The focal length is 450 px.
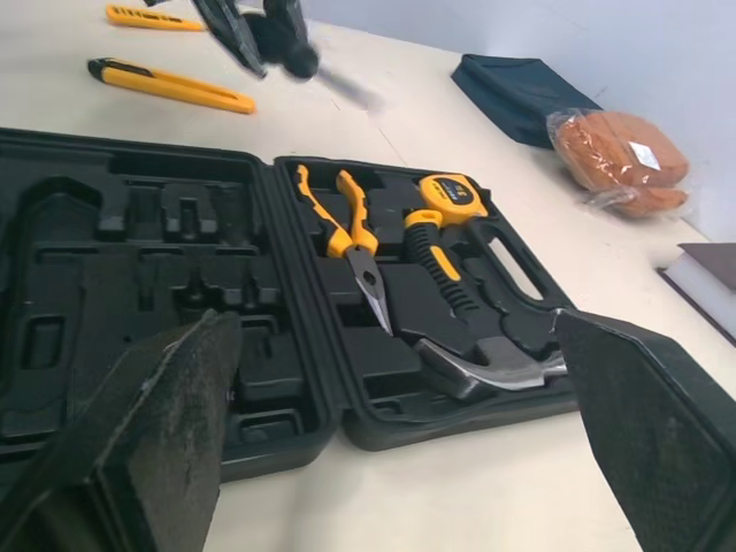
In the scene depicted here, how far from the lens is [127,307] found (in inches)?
8.43

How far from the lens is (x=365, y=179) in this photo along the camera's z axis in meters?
0.368

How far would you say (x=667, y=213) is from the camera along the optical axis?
0.545m

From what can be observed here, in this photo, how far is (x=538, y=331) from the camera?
11.36 inches

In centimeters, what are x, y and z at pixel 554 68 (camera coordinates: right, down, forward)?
(30.9, -34.6, 75.1)

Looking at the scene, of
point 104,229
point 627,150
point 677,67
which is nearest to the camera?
point 104,229

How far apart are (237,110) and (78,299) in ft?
0.885

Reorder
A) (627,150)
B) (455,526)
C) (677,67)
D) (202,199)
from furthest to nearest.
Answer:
1. (677,67)
2. (627,150)
3. (202,199)
4. (455,526)

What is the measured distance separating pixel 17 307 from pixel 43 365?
3.4cm

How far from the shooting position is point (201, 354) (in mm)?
76

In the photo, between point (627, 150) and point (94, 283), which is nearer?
point (94, 283)

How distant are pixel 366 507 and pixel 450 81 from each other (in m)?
0.664

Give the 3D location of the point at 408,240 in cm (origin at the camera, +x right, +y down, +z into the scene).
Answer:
(2.7, -2.4, 32.2)

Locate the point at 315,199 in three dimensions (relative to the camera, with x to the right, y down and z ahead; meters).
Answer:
(-0.038, -0.052, 0.313)

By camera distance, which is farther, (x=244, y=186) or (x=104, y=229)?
(x=244, y=186)

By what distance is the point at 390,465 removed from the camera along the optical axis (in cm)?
21.8

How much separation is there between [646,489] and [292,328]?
185 mm

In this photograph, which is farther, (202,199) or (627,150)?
(627,150)

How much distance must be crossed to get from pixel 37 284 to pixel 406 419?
192mm

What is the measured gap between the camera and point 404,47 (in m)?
0.761

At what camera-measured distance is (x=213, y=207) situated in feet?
0.938

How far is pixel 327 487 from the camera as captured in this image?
0.202m

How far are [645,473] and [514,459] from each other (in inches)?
7.52
